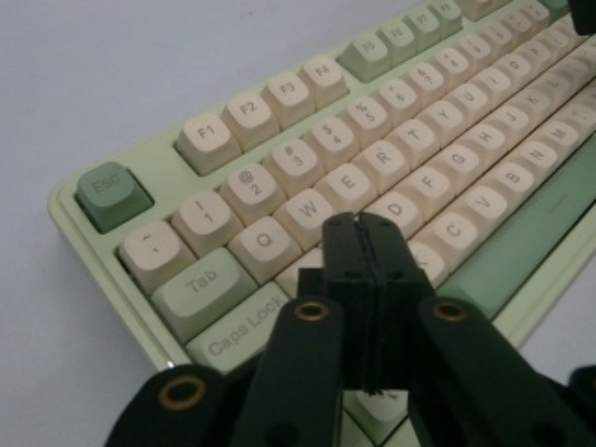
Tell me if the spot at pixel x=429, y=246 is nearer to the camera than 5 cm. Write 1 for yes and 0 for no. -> 0
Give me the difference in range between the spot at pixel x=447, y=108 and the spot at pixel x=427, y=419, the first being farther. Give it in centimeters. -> 10.3 cm
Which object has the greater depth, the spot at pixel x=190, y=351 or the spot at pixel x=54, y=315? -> the spot at pixel x=54, y=315
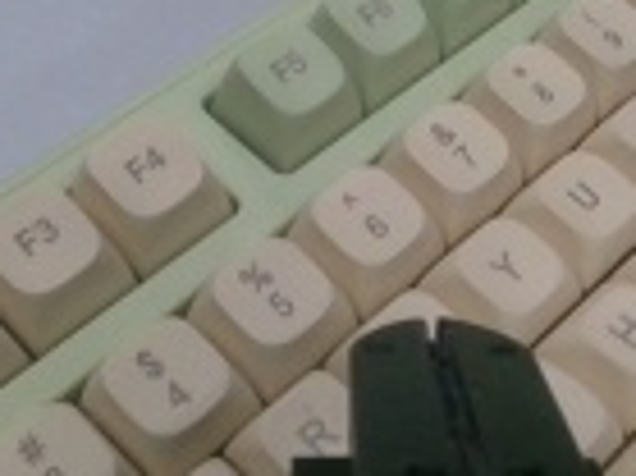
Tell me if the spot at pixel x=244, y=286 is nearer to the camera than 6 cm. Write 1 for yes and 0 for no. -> 0
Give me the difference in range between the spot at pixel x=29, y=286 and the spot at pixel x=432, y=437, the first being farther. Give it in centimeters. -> 5.4 cm
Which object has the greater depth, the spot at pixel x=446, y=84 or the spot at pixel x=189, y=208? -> the spot at pixel x=446, y=84
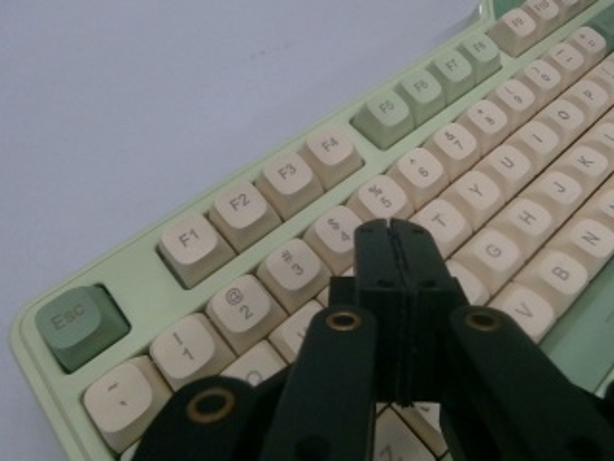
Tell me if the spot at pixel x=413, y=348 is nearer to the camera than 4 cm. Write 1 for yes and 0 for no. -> 0
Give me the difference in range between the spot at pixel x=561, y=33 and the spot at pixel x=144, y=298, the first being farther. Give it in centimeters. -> 5.8 cm
